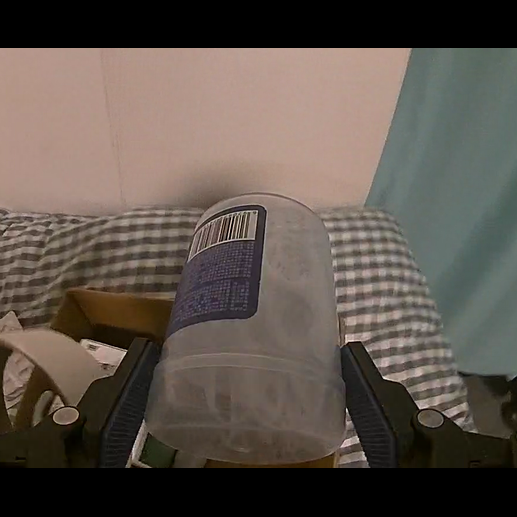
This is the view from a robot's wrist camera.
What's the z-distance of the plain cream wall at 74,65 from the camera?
Around 30.5 centimetres.
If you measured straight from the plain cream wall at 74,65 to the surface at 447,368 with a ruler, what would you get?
Around 50.6 centimetres.
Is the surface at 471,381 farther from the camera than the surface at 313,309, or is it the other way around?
The surface at 471,381.
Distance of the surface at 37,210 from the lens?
Around 43.9 centimetres.
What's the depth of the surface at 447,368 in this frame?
Around 33.0 centimetres.
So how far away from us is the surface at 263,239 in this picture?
Around 12.5 centimetres.
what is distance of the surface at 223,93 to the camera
Around 34.9 centimetres.
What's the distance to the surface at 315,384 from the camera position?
Around 9.4 centimetres.
